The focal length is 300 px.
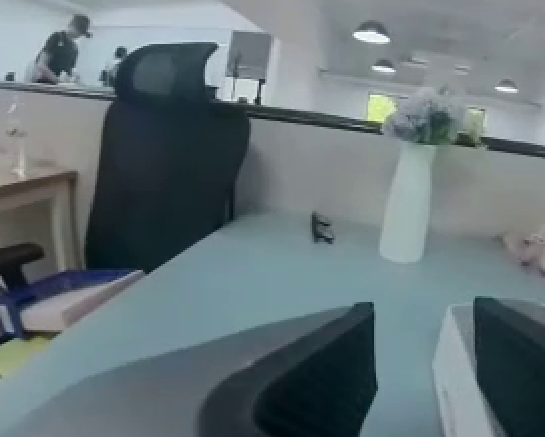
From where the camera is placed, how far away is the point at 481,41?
354.7 centimetres

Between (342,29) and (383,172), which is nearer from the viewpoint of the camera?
(383,172)

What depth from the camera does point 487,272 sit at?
19.32 inches

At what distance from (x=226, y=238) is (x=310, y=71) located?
5479mm

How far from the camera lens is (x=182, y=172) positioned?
0.735m

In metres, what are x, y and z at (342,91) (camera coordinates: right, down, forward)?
(1.208, -2.401, 5.429)

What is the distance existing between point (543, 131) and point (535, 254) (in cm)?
512.9

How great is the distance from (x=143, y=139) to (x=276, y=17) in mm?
4367

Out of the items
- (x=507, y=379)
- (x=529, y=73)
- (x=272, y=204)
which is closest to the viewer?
(x=507, y=379)

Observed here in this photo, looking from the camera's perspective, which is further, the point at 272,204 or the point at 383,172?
the point at 272,204

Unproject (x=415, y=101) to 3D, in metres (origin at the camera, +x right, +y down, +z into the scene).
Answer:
(0.225, -0.193, 0.439)

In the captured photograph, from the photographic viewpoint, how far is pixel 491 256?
0.547 m

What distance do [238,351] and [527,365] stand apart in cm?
8.1

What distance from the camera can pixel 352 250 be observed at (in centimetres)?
61.2

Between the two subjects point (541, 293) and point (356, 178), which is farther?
point (356, 178)

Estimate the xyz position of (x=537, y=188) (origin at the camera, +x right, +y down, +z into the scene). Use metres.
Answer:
(0.641, -0.047, 0.556)

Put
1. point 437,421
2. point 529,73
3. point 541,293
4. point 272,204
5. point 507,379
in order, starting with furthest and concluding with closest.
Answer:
point 529,73, point 272,204, point 541,293, point 437,421, point 507,379

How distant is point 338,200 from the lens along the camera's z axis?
75.8cm

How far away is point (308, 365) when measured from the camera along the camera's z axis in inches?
3.31

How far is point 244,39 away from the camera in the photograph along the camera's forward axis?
15.531 ft

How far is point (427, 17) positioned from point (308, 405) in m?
5.314

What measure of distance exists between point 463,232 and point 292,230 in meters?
0.424

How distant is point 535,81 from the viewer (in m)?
3.508
